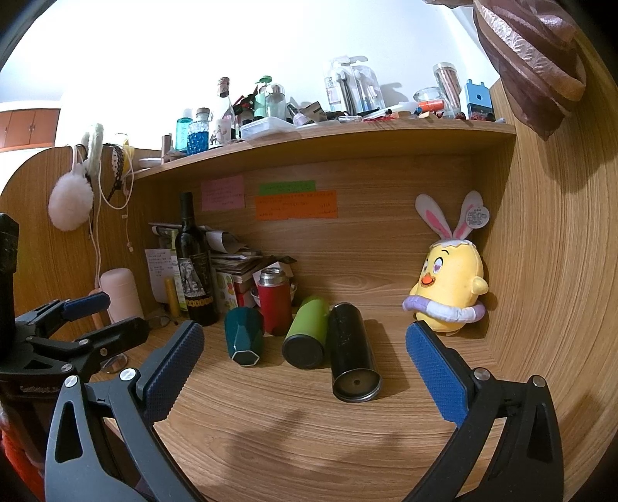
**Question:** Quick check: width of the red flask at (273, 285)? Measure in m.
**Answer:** Roughly 0.059 meters

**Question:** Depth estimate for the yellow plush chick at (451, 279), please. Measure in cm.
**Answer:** Roughly 35.2 centimeters

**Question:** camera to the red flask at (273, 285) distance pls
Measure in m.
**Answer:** Roughly 0.436 meters

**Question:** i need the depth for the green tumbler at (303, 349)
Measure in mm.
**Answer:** Roughly 343 millimeters

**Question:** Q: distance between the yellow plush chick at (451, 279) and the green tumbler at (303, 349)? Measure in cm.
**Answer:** Roughly 27.4 centimeters

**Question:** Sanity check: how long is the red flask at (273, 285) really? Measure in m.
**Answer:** Roughly 0.137 meters

